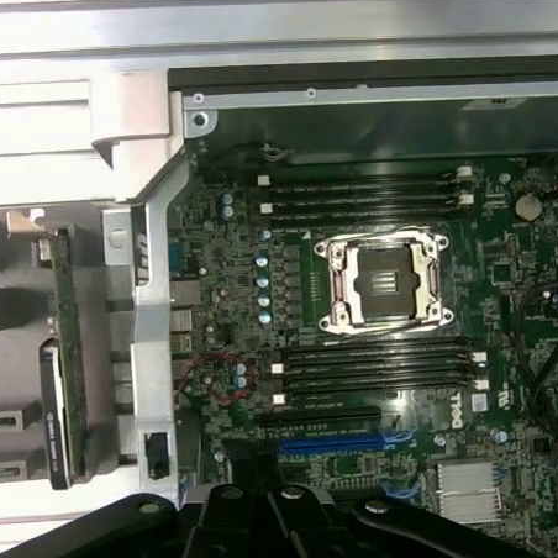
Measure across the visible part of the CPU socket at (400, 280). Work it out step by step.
Real size: about 8.1 cm
Opposite edges: (331, 285), (438, 278)
Apparent size = sqrt((438 - 331)^2 + (285 - 278)^2) = 107 px
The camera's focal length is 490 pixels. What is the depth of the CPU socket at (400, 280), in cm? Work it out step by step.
Distance = focal length * real size / apparent size = 490 * 8.1 / 107 = 37.1 cm
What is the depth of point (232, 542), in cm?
8.6
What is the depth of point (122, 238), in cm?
22.8
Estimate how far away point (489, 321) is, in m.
0.365
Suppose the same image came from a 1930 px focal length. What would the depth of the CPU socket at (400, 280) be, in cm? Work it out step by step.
Distance = focal length * real size / apparent size = 1930 * 8.1 / 107 = 146.1 cm
